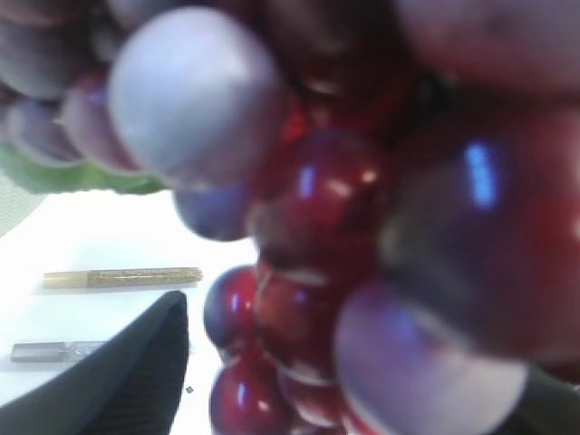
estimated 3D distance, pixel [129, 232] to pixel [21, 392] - 167mm.
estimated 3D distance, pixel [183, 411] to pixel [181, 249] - 157mm.
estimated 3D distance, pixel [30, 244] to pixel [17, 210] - 31mm.
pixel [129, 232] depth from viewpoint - 432mm.
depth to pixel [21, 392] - 298mm.
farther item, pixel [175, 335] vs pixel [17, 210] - Pixel [17, 210].
